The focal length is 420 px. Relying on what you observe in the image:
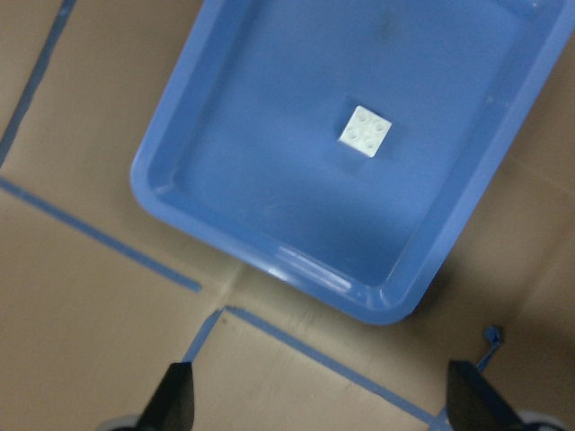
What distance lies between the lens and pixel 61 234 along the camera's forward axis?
1.331ft

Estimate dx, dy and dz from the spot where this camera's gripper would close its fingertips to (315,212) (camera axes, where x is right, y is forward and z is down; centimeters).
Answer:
(1.1, 22.9, -6.1)

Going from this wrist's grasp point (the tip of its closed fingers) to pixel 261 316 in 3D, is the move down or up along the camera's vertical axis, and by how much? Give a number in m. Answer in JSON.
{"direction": "down", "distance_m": 0.042}

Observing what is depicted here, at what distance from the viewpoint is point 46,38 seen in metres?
0.380

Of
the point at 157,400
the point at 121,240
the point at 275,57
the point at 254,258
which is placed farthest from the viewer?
the point at 121,240

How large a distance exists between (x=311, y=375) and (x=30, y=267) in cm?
29.9

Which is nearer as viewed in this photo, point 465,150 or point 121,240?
point 465,150

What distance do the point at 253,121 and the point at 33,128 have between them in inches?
8.26

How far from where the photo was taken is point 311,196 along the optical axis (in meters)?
0.388

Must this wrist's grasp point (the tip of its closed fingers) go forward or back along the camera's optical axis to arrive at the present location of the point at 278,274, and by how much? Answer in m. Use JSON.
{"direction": "forward", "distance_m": 0.183}

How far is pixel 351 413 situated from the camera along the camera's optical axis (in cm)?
41.9

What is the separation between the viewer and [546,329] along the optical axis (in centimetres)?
39.9

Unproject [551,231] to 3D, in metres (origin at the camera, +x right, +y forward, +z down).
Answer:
(0.242, 0.386, 0.015)

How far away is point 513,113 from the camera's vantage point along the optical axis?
1.137 feet

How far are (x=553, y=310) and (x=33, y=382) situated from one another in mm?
526

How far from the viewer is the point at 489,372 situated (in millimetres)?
407

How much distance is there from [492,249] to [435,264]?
6.9 centimetres

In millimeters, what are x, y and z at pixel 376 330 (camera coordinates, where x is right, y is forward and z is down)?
(84, 406, 114)

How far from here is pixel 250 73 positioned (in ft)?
1.230

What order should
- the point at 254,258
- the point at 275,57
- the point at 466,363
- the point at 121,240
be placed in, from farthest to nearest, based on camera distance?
the point at 121,240, the point at 275,57, the point at 254,258, the point at 466,363

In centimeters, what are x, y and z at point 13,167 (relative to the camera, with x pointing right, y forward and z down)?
(-26.7, 39.8, -4.6)

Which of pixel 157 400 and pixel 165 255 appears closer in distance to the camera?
pixel 157 400

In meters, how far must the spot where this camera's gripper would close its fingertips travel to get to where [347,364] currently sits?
0.271

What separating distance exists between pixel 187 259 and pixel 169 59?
0.187 meters

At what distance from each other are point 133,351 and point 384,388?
254 millimetres

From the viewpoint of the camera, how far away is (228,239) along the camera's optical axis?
1.152ft

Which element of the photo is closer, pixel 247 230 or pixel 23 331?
pixel 247 230
